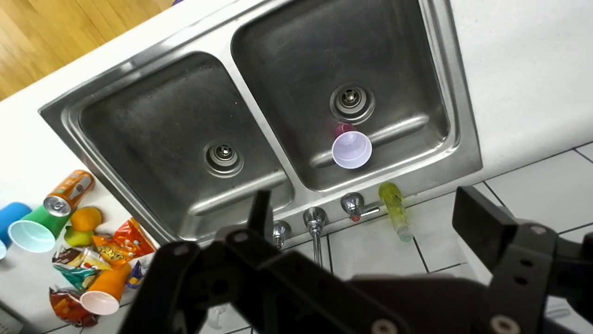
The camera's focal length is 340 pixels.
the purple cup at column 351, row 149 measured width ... 0.094 meters
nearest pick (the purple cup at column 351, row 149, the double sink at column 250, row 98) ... the double sink
